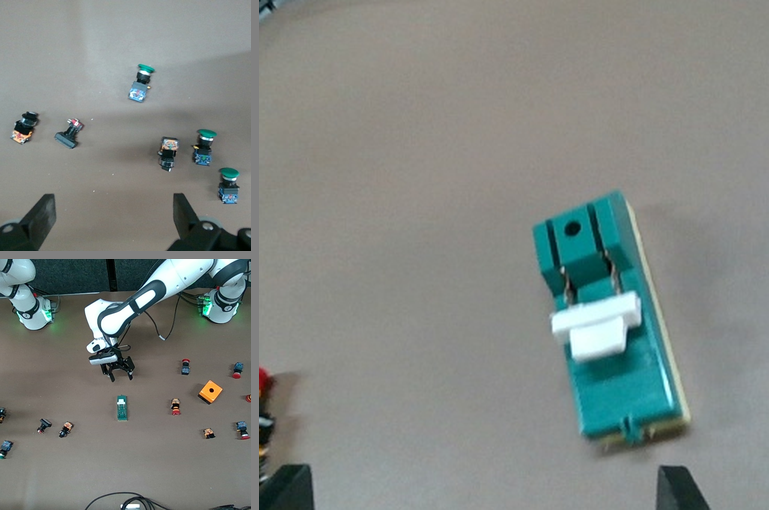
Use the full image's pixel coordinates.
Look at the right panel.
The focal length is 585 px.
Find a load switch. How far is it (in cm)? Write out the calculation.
Location: (608, 325)
Edge pixels: (574, 208), (641, 440)
Apparent size = sqrt((641 - 574)^2 + (440 - 208)^2) = 241 px
Actual size: about 10.9 cm
Depth = focal length * actual size / apparent size = 585 * 10.9 / 241 = 26.5 cm
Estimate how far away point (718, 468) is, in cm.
24.7
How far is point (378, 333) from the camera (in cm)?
36.7
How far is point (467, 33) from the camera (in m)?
0.448
